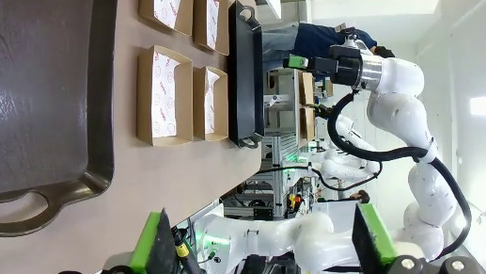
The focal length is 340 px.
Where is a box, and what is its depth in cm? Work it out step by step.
Pixel: (183, 72)
Edges: (164, 48), (164, 145)
Apparent size = 145 − 48 = 97 px
True size ≈ 15.7 cm
Distance = focal length × true size / apparent size = 340 × 15.7 / 97 = 55.0 cm
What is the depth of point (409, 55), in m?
5.050
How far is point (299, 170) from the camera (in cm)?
280.6
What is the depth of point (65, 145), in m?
0.322
